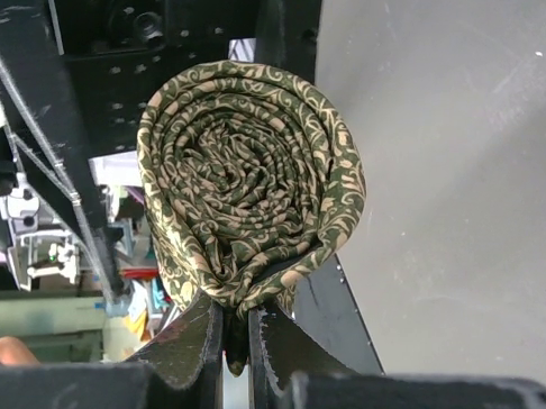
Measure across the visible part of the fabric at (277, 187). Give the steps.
True span ≈ 6.2 cm
Edges: (147, 218), (360, 168)
Span in pixels = √((360 − 147)² + (218 − 168)²) = 219 px
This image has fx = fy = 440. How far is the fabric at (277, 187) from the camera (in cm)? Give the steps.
Distance from the camera = focal length × true span / span in pixels = 440 × 6.2 / 219 = 12.5 cm
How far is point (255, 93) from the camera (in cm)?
14.1
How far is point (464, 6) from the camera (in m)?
0.369
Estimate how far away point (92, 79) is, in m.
0.172
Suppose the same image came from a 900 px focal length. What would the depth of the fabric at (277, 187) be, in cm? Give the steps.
Distance from the camera = focal length × true span / span in pixels = 900 × 6.2 / 219 = 25.5 cm
